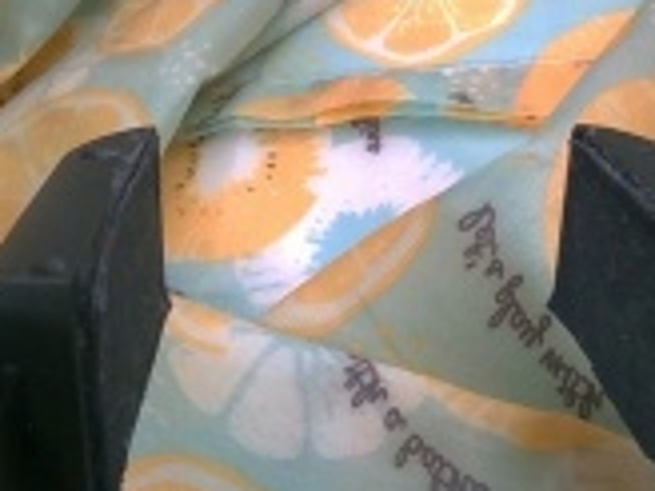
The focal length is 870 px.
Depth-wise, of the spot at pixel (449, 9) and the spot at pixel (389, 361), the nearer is the spot at pixel (389, 361).
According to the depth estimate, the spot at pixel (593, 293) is 3.9in from the camera.
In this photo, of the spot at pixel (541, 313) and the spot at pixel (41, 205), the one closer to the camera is the spot at pixel (41, 205).
